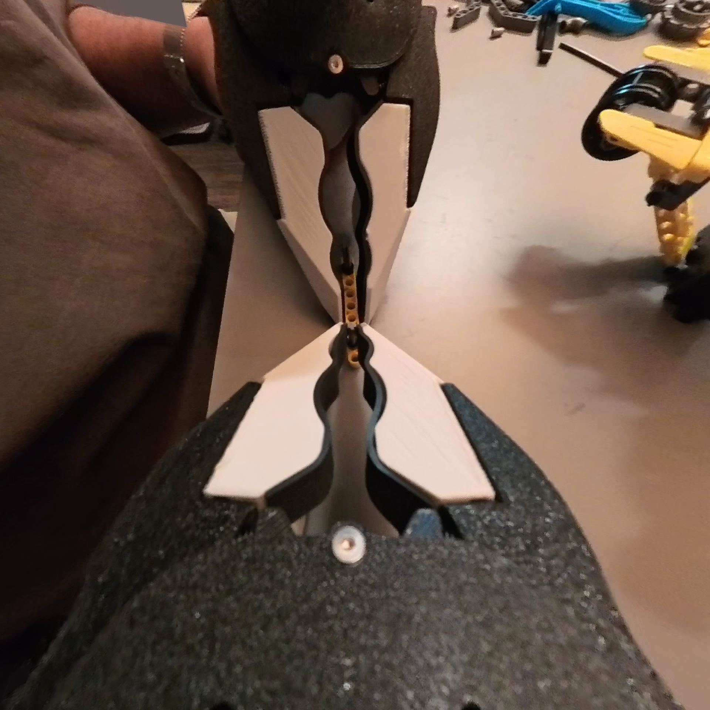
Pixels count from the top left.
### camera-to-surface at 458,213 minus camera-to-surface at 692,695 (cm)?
The distance from the camera to the surface at 458,213 exceeds that to the surface at 692,695 by 8.6 cm.

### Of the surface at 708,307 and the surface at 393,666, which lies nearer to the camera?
Between the surface at 708,307 and the surface at 393,666, the one that comes first in depth is the surface at 393,666.

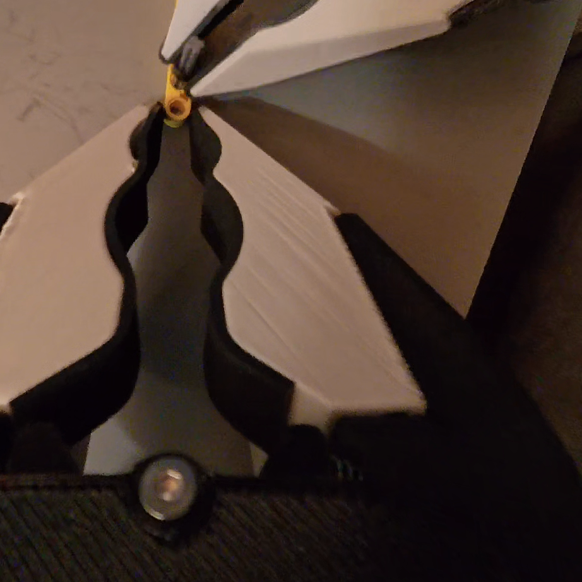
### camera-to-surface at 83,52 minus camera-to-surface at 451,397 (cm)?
The distance from the camera to the surface at 83,52 exceeds that to the surface at 451,397 by 5.7 cm.

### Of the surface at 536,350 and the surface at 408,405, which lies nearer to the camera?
Between the surface at 536,350 and the surface at 408,405, the one that comes first in depth is the surface at 408,405.

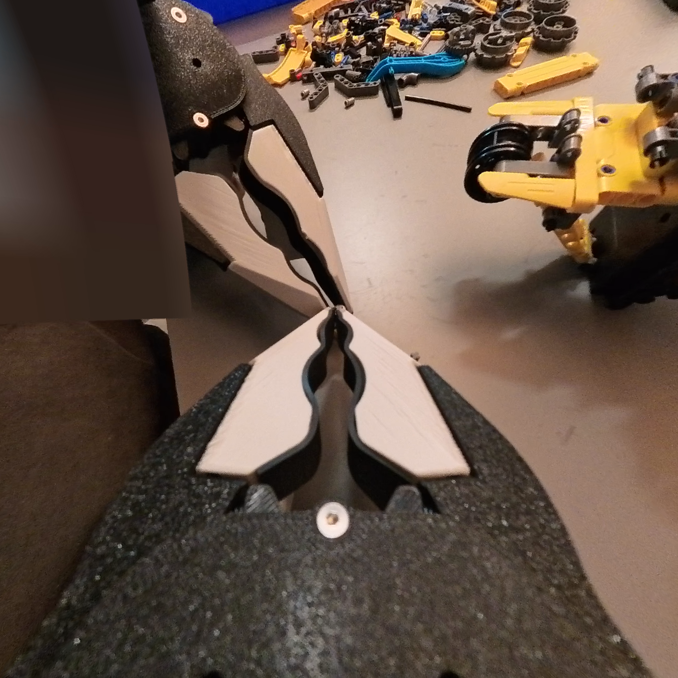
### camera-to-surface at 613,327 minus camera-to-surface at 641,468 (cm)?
The distance from the camera to the surface at 613,327 exceeds that to the surface at 641,468 by 3.0 cm.

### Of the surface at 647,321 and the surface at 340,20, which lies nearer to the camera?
Between the surface at 647,321 and the surface at 340,20, the one that comes first in depth is the surface at 647,321.

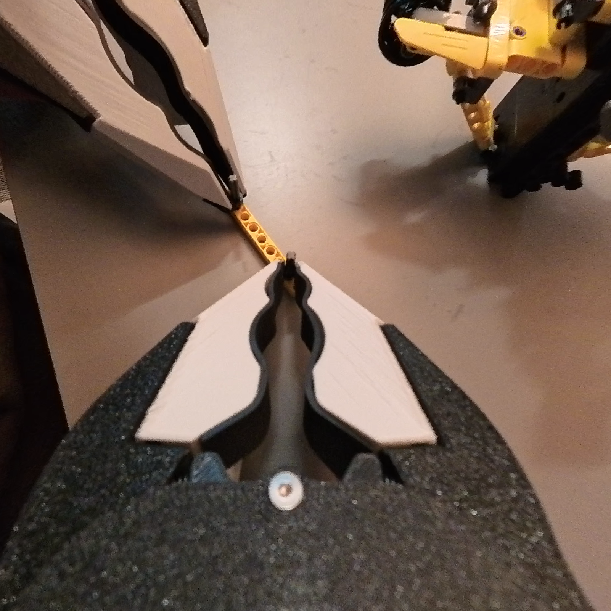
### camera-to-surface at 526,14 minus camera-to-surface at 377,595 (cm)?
The distance from the camera to the surface at 526,14 exceeds that to the surface at 377,595 by 8.7 cm.

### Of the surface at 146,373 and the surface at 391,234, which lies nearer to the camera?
Between the surface at 146,373 and the surface at 391,234, the one that comes first in depth is the surface at 146,373.

